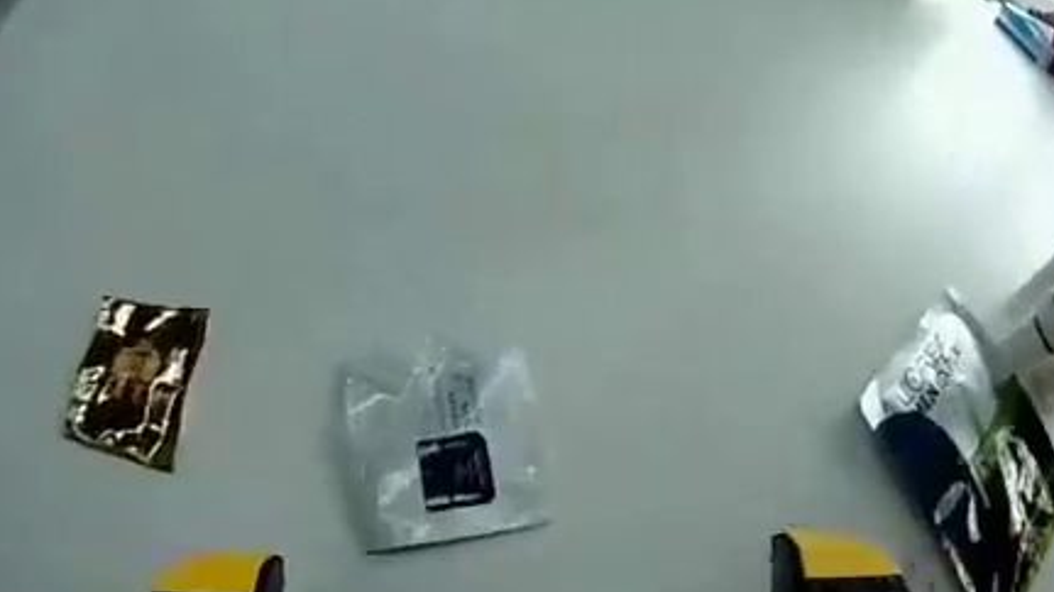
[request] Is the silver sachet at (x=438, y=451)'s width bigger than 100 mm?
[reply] No.
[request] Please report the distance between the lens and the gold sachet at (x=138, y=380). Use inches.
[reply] Relative to the camera, the gold sachet at (x=138, y=380) sits at a depth of 6 in.
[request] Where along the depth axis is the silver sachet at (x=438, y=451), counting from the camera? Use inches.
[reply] The silver sachet at (x=438, y=451) lies at roughly 6 in from the camera.
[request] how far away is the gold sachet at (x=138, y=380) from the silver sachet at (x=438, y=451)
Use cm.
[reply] The straight-line distance between the silver sachet at (x=438, y=451) and the gold sachet at (x=138, y=380) is 12 cm.
